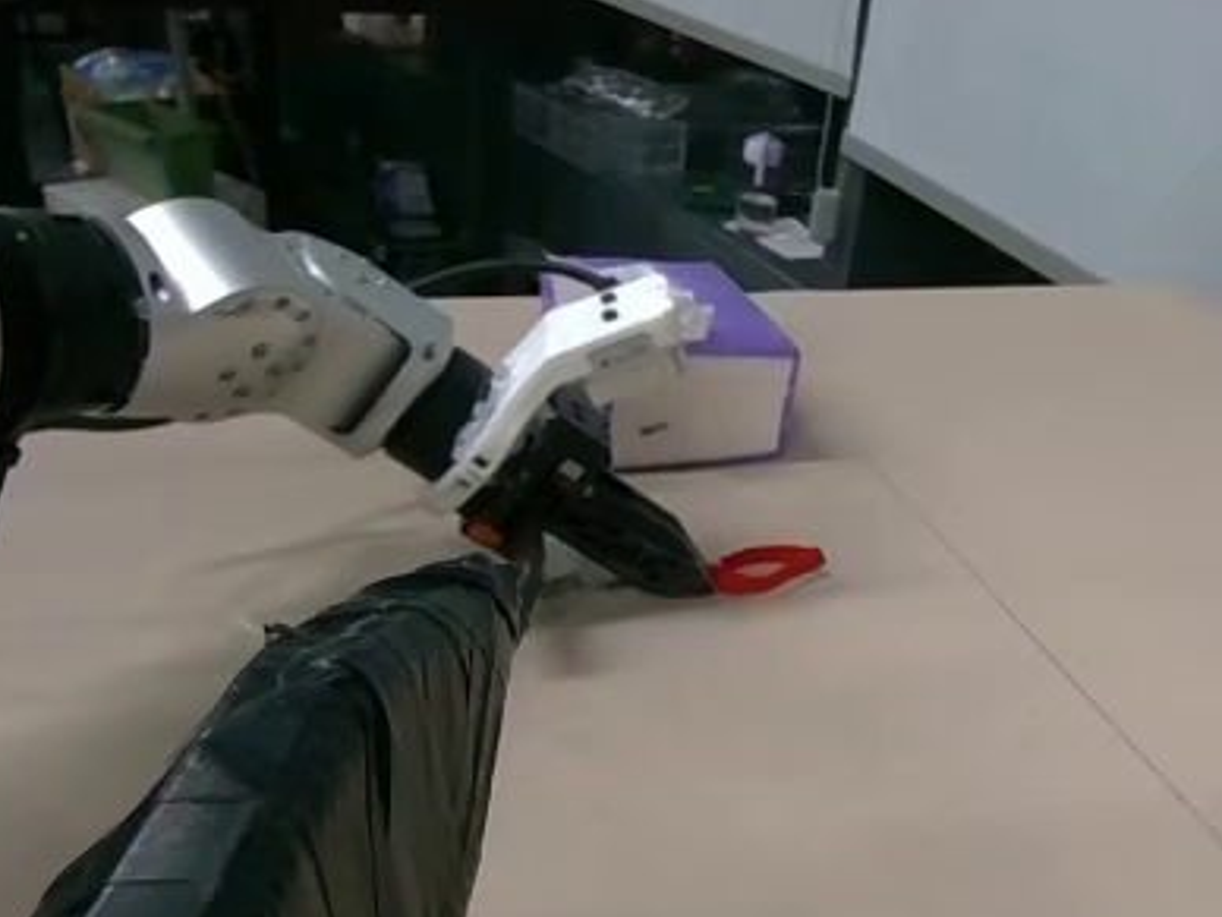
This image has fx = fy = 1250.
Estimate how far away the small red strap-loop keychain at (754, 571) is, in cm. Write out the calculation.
Actual span ≈ 4.2 cm
Edge pixels: (716, 571), (817, 571)
Span in pixels = 817 − 716 = 101 px
Distance from the camera = focal length × actual span / span in pixels = 1250 × 4.2 / 101 = 52.0 cm
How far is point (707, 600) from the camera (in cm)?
49.3
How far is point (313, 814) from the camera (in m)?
0.06
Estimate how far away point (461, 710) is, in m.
0.09
